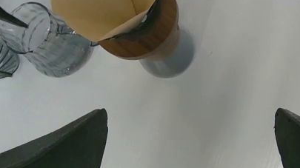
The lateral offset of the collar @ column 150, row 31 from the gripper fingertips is 1.7 inches left.
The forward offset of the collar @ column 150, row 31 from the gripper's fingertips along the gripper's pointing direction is 6.1 inches.
